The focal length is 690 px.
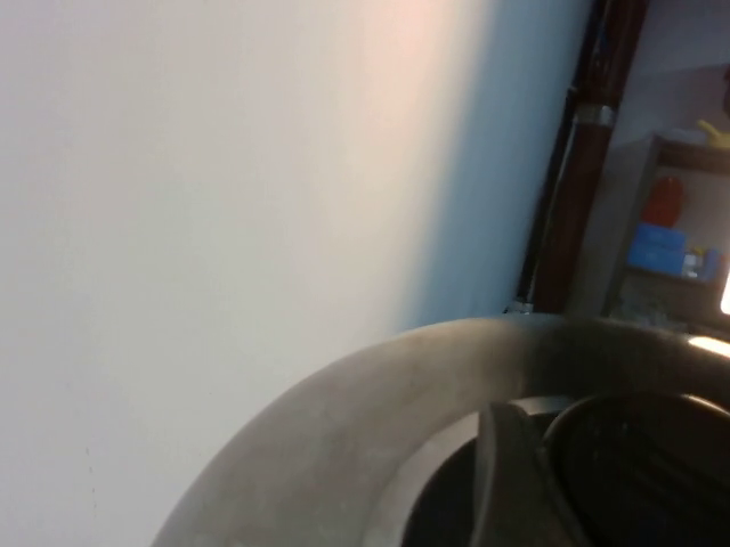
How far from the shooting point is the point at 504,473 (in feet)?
0.287

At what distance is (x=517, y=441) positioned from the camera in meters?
0.096

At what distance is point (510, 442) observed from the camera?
0.313 ft

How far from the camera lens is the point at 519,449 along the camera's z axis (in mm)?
94
